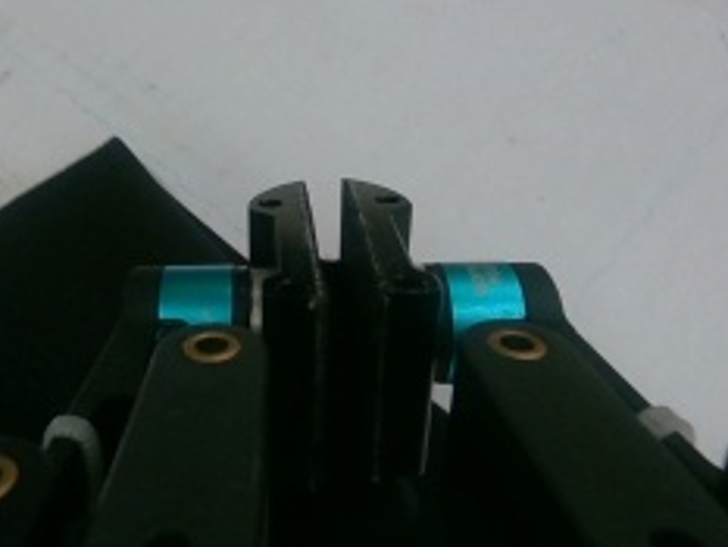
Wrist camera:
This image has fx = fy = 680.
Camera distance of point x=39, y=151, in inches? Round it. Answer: 8 inches
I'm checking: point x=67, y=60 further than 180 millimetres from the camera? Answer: Yep
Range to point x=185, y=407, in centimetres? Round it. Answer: 6 centimetres
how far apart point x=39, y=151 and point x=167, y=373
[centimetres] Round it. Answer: 17 centimetres
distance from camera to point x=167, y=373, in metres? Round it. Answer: 0.07 metres
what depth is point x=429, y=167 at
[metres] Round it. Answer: 0.21 metres
